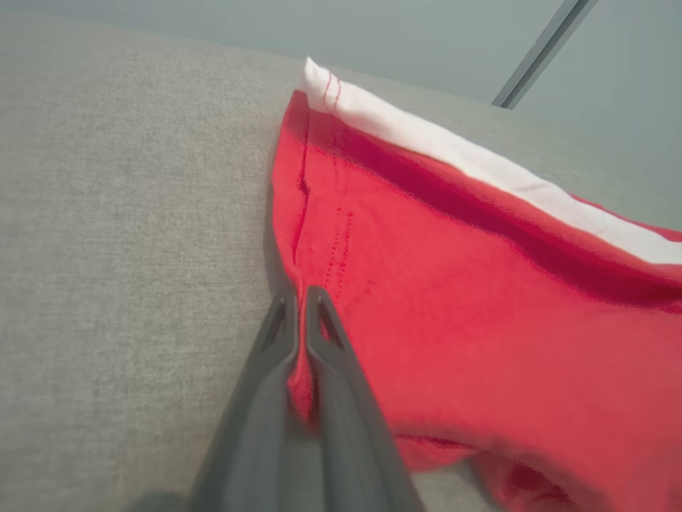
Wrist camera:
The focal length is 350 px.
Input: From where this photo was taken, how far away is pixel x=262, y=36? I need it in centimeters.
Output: roughly 47.5 cm
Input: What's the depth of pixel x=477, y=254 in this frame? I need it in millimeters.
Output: roughly 150 mm
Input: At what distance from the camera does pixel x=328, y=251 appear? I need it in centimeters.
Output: roughly 12.2 cm
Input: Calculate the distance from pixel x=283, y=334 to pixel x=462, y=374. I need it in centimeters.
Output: roughly 5.9 cm
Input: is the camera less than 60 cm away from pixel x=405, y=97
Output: yes
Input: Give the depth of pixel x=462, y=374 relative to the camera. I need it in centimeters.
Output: roughly 10.9 cm
